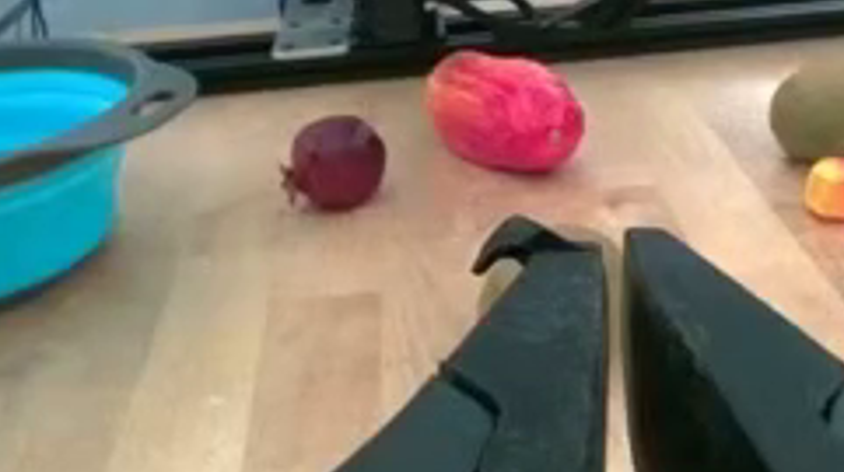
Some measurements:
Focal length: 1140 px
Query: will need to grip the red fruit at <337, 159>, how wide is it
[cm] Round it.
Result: The red fruit at <337, 159>: about 4 centimeters.
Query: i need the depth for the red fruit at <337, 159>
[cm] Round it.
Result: Somewhere near 56 centimeters.
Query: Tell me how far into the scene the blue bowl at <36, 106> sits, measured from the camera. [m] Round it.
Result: About 0.59 meters from the camera.
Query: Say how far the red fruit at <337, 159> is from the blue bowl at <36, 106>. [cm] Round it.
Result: Somewhere around 16 centimeters.
